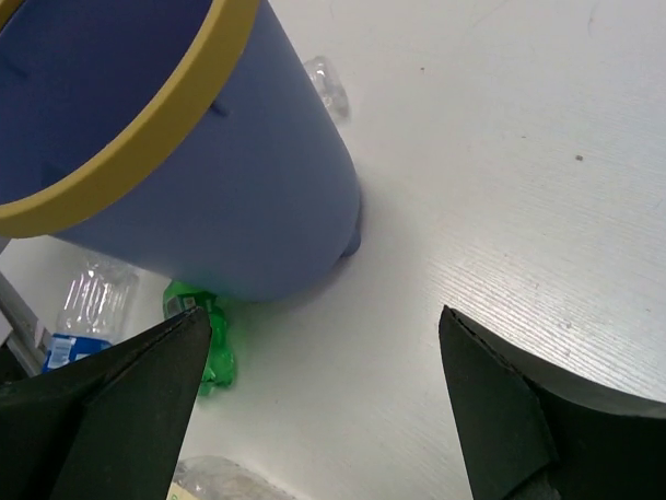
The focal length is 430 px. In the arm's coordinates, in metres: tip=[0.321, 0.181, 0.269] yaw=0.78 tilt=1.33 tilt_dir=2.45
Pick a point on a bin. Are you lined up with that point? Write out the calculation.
Bin: at (165, 139)
Going straight down, the gripper lands at: (444, 401)
Offset right in the image ≈ -0.077 m
Offset up in the image ≈ 0.092 m
Image right, in the arm's axes = (cos(yaw), sin(yaw)) = (cos(0.78), sin(0.78)) = (0.711, 0.703)
Image up, in the arm's axes = (-sin(yaw), cos(yaw)) = (-0.703, 0.711)
Move = offset right × image right + offset up × image up = -0.077 × (0.711, 0.703) + 0.092 × (-0.703, 0.711) = (-0.119, 0.011) m
Goal = tip + move = (0.321, 0.181) + (-0.119, 0.011) = (0.202, 0.192) m
Length of the move = √((-0.119)² + 0.011²) = 0.120 m
Lined up (within 0.02 m)? 0.120 ≥ 0.02, so no
